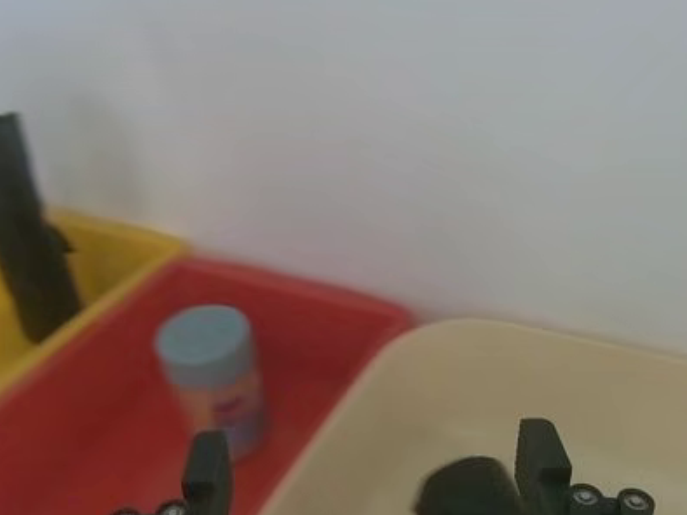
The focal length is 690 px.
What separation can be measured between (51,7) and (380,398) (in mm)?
319

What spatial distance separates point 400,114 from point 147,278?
197 millimetres

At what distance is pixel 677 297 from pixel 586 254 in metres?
0.046

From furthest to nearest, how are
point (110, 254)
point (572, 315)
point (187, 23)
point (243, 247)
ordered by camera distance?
point (110, 254) > point (243, 247) > point (187, 23) > point (572, 315)

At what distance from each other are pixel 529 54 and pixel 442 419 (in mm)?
196

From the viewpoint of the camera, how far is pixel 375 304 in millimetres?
395

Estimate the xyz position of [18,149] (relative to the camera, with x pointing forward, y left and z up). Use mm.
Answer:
(427, 201, 67)

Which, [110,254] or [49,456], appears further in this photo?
[110,254]

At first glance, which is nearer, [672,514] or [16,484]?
[672,514]

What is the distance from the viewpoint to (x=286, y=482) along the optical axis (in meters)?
0.281

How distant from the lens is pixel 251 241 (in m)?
0.451

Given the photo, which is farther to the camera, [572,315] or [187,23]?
[187,23]

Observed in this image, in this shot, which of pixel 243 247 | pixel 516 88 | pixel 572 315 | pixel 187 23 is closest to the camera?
pixel 516 88

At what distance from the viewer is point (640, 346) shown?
0.340 m

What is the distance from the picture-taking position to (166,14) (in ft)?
1.298

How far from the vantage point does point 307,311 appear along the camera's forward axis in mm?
415

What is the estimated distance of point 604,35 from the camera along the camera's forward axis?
283 mm

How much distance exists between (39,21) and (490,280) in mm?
331

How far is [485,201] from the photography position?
0.350m

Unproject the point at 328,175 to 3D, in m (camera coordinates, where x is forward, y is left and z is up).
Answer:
(0.393, 0.008, 0.046)

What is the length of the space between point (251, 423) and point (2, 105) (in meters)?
0.320

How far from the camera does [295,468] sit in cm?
28.6

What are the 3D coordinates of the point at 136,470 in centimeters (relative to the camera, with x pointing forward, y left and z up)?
(38.8, 11.9, -12.2)
